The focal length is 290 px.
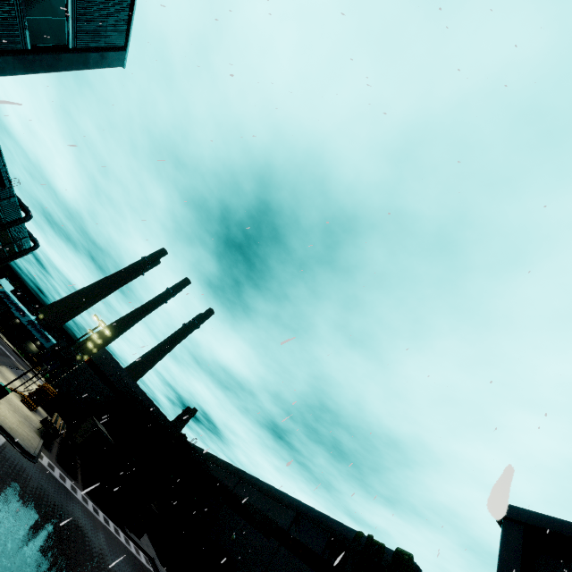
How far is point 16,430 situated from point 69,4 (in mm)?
28978

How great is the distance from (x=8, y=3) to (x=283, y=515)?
117 feet

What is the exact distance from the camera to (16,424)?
24.6 meters

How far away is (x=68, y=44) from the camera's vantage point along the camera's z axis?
39.6 ft

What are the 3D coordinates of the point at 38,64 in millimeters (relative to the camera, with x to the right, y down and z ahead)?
(-10173, -9106, 11773)

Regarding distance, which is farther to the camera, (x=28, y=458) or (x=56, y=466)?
(x=56, y=466)

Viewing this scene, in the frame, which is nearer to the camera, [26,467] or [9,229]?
[26,467]

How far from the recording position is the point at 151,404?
49.6 m

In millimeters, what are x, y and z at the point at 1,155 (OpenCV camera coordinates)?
(-35614, -16269, 35781)

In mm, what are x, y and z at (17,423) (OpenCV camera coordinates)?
(-23491, 12000, 25016)

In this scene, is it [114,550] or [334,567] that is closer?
[334,567]

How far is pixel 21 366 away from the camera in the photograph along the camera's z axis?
213 feet

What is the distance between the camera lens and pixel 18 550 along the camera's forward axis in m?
11.9

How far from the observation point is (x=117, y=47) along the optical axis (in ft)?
44.2

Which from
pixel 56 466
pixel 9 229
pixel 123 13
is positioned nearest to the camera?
pixel 123 13

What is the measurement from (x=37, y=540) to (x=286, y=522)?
18522mm

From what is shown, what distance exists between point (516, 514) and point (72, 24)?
3207cm

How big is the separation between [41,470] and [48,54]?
27.2 m

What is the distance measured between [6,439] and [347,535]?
25.7 metres

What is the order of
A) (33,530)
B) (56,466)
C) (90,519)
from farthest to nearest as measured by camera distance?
(56,466) > (90,519) > (33,530)

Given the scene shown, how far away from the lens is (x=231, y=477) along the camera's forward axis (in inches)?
1390

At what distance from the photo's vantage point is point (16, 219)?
155 ft

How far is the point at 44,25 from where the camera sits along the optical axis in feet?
36.0
